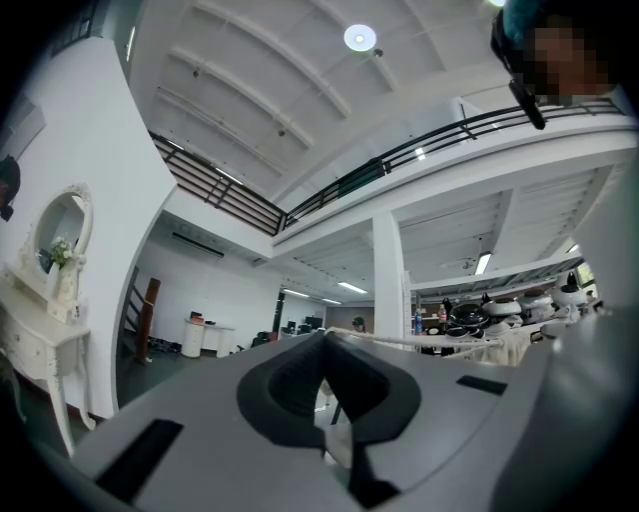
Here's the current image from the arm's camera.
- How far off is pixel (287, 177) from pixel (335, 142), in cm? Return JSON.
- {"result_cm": 208.7}
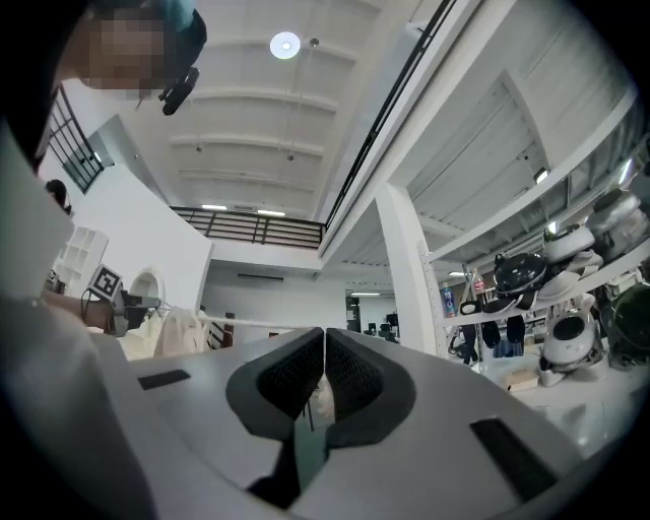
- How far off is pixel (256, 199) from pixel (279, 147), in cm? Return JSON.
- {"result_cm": 264.3}
